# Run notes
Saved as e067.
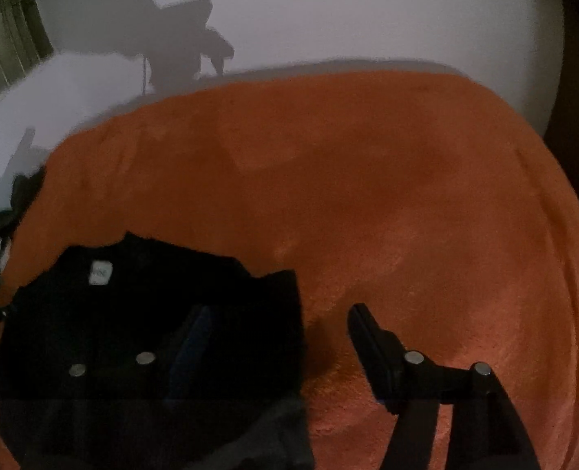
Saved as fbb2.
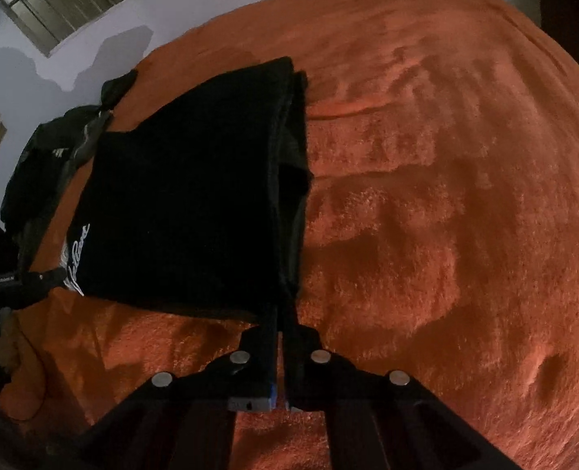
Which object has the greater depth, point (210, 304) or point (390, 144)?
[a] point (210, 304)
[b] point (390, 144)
b

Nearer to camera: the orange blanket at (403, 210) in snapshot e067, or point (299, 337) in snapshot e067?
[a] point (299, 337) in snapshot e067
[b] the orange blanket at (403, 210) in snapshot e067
a

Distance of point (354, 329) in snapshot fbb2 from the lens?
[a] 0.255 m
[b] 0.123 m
b

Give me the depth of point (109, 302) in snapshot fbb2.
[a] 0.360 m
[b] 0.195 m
b

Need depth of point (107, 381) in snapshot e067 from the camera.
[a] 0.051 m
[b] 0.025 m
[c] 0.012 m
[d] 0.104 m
a

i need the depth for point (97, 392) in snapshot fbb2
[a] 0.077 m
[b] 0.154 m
b

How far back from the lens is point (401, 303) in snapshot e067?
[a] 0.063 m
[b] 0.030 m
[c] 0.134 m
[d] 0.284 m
c

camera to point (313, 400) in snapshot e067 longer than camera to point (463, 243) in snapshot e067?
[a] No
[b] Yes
a

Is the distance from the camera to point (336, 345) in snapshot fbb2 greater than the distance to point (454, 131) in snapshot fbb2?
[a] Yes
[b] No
b

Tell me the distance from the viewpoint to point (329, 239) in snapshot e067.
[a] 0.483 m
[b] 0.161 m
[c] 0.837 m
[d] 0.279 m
b

